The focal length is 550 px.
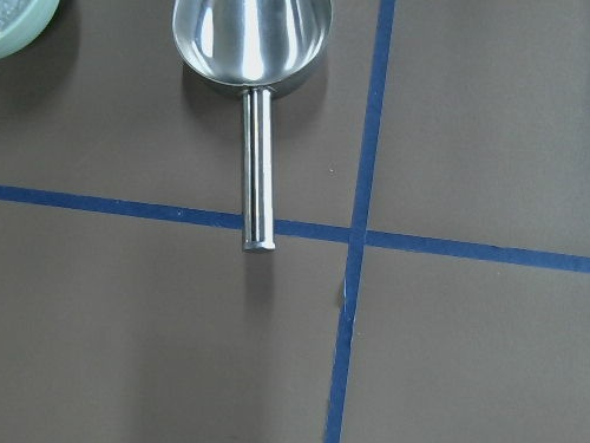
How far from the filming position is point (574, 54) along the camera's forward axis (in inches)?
14.24

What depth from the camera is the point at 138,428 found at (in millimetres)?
348

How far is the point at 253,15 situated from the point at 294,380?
0.23 m

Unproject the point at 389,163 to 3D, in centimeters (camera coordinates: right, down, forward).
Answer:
(6.2, -3.8, 35.9)

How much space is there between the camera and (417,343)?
34.8cm

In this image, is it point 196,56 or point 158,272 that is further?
point 158,272

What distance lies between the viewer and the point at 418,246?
353 mm

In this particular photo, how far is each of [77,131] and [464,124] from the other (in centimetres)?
25.7

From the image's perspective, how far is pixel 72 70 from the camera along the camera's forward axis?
0.37 m

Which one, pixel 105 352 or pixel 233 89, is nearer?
pixel 233 89

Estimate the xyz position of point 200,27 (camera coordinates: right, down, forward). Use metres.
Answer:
(-0.059, -0.120, 0.339)

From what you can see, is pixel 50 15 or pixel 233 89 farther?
pixel 50 15

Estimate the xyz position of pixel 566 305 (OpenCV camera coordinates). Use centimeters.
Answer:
(17.0, 5.3, 34.8)

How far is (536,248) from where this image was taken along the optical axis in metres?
0.35

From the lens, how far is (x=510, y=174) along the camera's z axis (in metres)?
0.36

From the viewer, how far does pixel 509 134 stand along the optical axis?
358 millimetres

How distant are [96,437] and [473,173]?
29.9 cm

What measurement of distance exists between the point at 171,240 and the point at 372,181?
0.451 feet

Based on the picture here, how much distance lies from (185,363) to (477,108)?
0.25m

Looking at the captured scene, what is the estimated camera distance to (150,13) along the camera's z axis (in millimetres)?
373

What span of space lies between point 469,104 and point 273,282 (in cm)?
17.2
